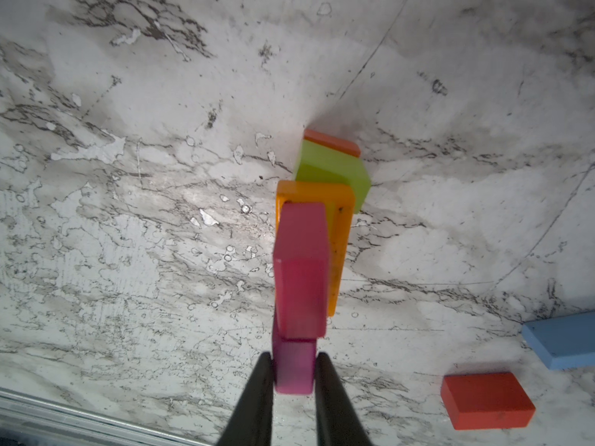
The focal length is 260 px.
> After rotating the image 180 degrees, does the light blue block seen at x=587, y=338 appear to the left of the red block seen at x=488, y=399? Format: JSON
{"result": "yes"}
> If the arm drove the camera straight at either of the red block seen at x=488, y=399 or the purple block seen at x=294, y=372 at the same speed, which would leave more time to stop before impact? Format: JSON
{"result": "the red block"}
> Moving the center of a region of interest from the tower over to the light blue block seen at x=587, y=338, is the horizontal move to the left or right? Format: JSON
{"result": "right"}
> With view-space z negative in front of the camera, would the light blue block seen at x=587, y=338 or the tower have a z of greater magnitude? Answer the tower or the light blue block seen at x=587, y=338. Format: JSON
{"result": "the light blue block"}
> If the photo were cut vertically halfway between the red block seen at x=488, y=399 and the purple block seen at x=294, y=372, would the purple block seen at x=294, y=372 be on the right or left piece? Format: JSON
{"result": "left"}
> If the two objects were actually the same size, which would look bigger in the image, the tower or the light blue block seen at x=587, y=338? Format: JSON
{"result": "the tower"}
